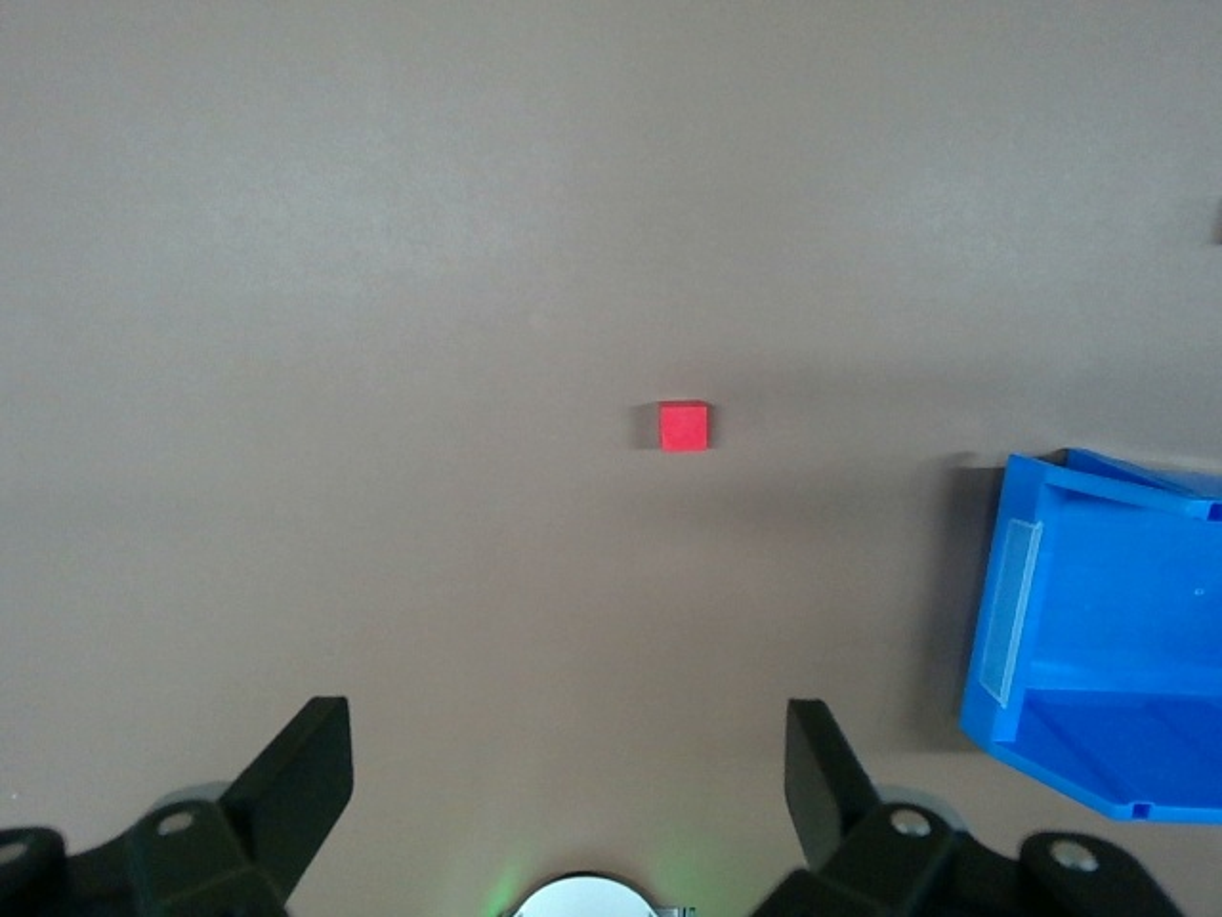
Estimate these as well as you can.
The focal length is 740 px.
**Question:** Please work out how wide the red cube at <680, 419> is. Use meters. Return JSON.
**Answer:** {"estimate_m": 0.037}

**Question:** How far from the camera would you say the red cube at <680, 419> is? Use meters. Return JSON.
**Answer:** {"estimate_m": 0.574}

